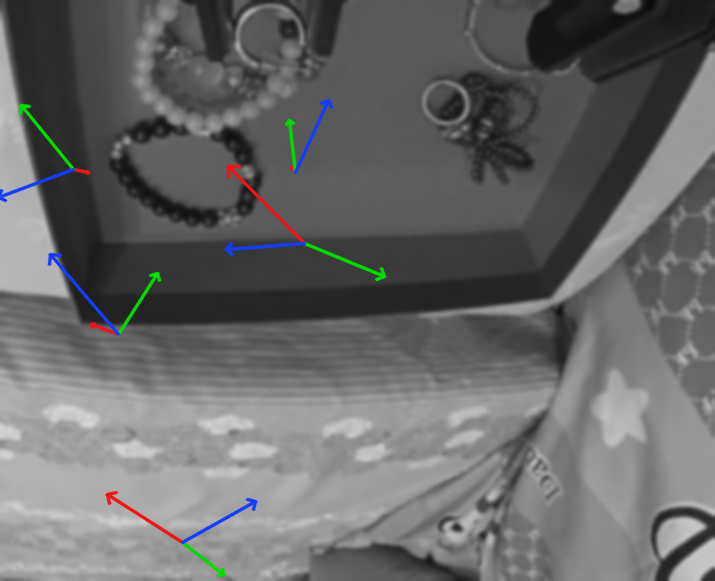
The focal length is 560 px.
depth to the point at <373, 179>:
25.9 cm
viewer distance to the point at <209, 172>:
23.2 cm
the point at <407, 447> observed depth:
48.4 cm
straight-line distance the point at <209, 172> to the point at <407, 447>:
33.2 cm
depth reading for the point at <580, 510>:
45.7 cm
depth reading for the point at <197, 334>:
35.7 cm
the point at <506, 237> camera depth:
31.3 cm
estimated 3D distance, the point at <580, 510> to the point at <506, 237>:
29.7 cm
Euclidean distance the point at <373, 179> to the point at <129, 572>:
89.4 cm
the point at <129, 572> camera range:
84.5 cm
